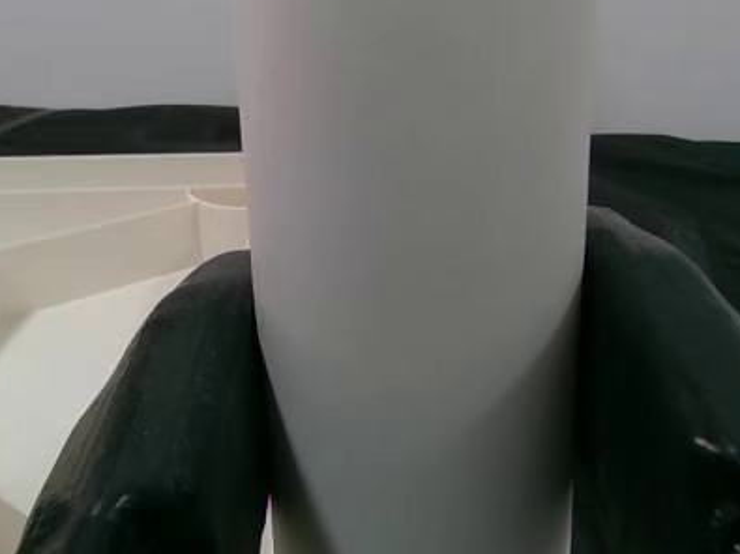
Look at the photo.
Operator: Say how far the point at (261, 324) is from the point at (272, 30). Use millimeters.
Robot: 28 millimeters.
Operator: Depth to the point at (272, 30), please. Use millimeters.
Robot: 64 millimeters.
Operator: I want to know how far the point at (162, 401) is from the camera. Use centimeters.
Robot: 6.3 centimeters.
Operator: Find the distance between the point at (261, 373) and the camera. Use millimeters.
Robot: 76 millimeters.
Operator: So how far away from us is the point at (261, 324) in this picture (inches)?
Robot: 2.9 inches.
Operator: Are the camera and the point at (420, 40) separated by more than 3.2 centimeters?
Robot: Yes.
